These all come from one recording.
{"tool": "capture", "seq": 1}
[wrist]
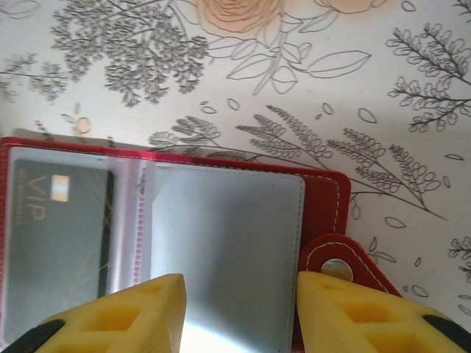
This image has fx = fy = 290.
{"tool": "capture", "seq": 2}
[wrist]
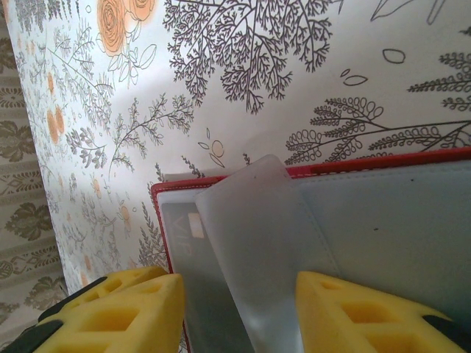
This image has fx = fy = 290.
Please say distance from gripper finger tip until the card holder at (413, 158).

Looks like 6.2 cm.

